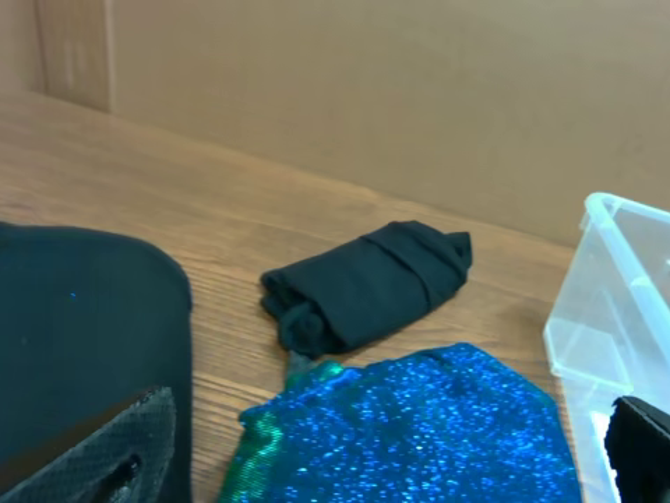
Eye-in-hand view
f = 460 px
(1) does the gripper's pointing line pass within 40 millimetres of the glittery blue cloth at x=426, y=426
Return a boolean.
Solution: false
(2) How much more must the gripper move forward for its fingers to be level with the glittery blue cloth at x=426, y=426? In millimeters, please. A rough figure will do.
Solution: Close to 87 millimetres.
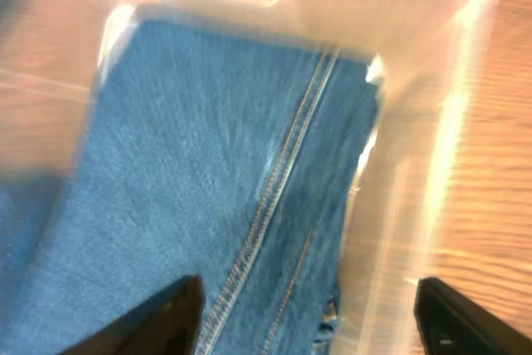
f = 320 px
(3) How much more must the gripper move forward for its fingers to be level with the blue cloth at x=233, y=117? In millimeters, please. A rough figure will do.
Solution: Close to 122 millimetres.
